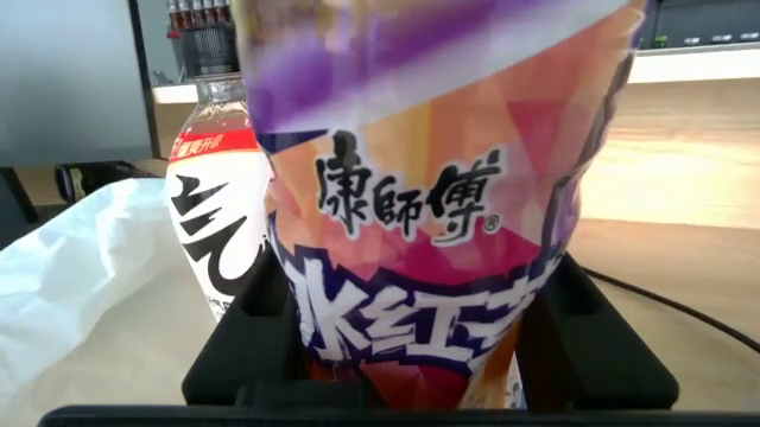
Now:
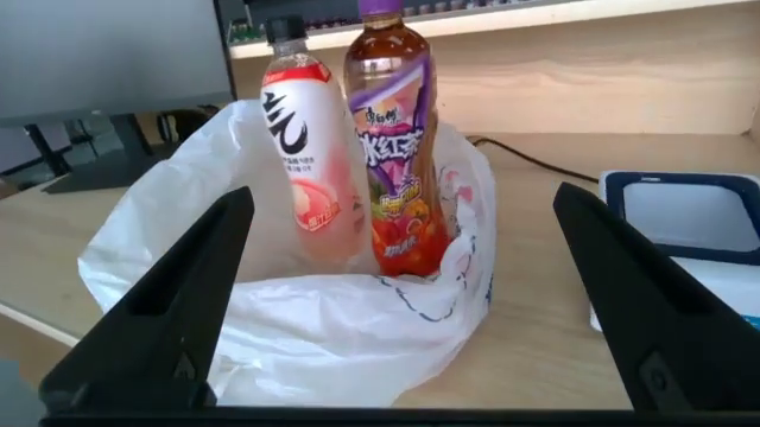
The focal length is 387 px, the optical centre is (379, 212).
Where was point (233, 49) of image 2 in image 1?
[159, 90]
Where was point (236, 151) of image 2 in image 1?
[107, 279]
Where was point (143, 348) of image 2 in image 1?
on the gripper
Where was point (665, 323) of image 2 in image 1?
on the gripper
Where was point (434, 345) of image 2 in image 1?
out of view
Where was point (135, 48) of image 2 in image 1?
[15, 80]
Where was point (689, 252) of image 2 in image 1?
out of view
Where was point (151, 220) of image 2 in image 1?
out of view
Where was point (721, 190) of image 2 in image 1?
out of view
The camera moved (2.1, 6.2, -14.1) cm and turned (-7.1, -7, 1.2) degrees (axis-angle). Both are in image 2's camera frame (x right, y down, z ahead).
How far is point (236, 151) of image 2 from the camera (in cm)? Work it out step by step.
Match in image 1: (107, 279)
Lens distortion: small
With the camera's turn undone = (107, 279) rotated by (7.1, 7, -1.2) degrees = (176, 232)
Parallax in y = 232 − 151 = 81 px
Pixels from centre = 232 − 212 = 20 px
Depth = (focal length × move down − pixels from centre × move ahead) / parallax = (387 × 6.2 − 20 × (-14.1)) / 81 = (2399.4 − (-282)) / 81 = 2681.4 / 81 = 33.1 cm
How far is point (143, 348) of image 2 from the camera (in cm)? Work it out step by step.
Match in image 1: it moves with the camera, so can't triangulate
Estimated depth ≈ 6.6 cm
